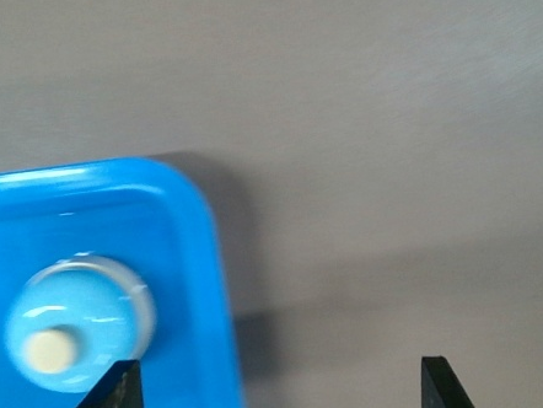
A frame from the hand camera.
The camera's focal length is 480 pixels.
- depth of the surface at (258, 156): 24.1 cm
- depth reading for the surface at (455, 164): 23.5 cm
- straight-line distance the blue bell at (76, 321) to the surface at (356, 221): 13.9 cm
- the surface at (48, 20) observed depth: 23.8 cm
- the blue bell at (76, 321) depth estimate: 22.1 cm
- lens-to-surface at (109, 255) distance: 25.1 cm
- depth reading for the surface at (474, 107): 23.0 cm
- depth reading for the surface at (356, 221): 24.2 cm
